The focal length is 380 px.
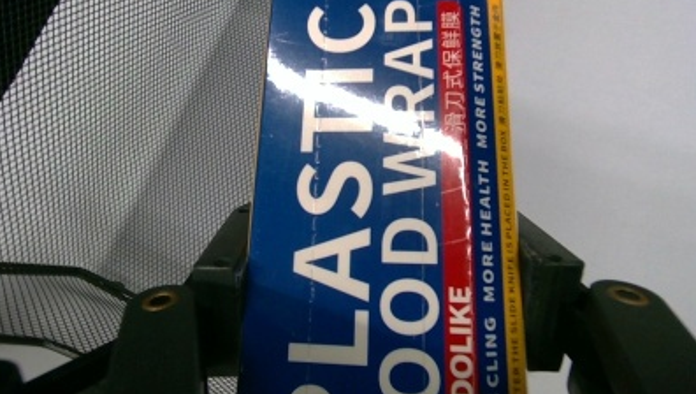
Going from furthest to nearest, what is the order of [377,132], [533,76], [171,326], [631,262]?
1. [533,76]
2. [631,262]
3. [377,132]
4. [171,326]

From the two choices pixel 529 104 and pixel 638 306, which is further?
pixel 529 104

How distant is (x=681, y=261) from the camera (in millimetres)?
220

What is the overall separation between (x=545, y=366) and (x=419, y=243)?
0.037m

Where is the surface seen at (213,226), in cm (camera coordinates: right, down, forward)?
(-9.4, 2.0, 26.2)

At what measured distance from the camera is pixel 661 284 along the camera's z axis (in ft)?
0.718

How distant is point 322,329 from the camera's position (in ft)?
0.243

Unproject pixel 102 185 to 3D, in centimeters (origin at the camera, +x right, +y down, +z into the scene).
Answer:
(-18.4, -0.9, 28.0)

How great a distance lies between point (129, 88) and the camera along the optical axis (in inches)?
11.35

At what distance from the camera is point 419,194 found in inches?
3.17

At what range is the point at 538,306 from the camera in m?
0.076

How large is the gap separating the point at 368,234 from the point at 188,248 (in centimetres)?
21.7

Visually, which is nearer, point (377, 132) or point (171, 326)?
point (171, 326)

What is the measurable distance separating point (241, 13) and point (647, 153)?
299 millimetres

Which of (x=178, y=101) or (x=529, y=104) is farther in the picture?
(x=178, y=101)

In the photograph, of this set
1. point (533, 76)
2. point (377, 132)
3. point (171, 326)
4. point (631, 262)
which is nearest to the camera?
point (171, 326)

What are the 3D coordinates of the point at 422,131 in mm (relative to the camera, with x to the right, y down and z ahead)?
(16, -14, 84)

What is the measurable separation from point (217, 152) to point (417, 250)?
0.755 feet

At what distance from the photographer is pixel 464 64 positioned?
86 mm

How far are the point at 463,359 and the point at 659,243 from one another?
218mm

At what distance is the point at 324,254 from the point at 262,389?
2.8cm

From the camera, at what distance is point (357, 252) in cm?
7.9

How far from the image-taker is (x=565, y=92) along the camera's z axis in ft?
0.823
